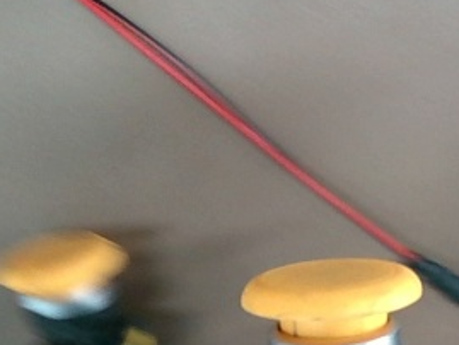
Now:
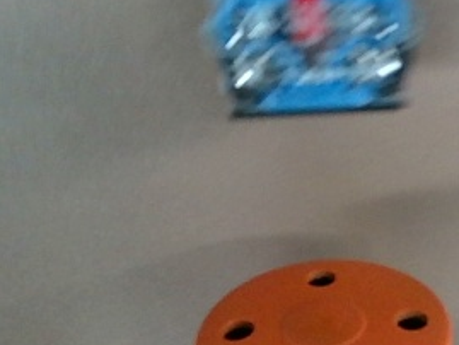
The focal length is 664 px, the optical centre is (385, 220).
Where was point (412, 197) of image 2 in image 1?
out of view
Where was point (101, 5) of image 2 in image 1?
out of view
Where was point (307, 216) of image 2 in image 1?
out of view
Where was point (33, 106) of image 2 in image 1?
out of view
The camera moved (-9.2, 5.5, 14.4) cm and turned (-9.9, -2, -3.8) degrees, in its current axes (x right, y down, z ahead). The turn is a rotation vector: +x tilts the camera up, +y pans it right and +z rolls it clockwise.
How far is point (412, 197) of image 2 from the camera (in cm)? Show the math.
Same point in image 1: out of view, so can't triangulate
Depth ≈ 16.0 cm
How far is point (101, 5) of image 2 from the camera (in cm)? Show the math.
Same point in image 1: out of view, so can't triangulate
Depth ≈ 13.5 cm
